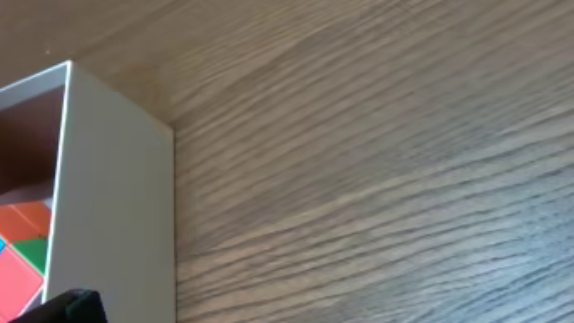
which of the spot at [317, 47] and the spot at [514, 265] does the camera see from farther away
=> spot at [317, 47]
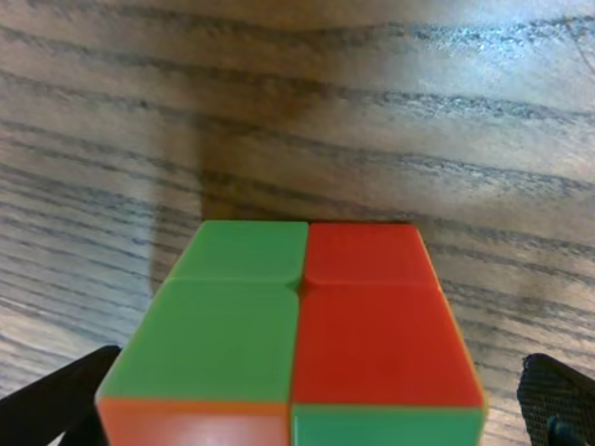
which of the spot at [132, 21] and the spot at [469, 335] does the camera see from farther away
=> spot at [469, 335]
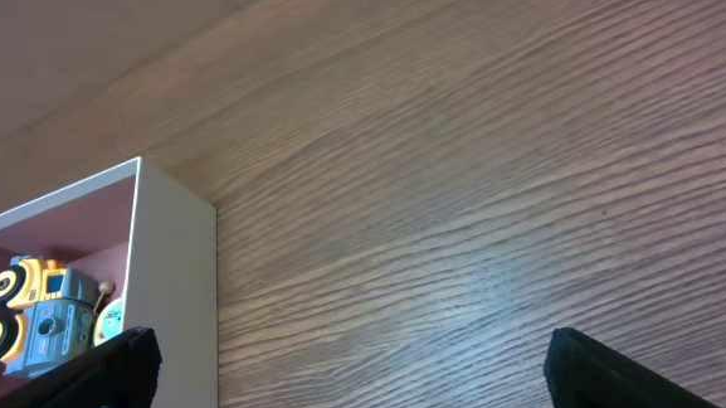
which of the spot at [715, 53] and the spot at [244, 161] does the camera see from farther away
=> spot at [244, 161]
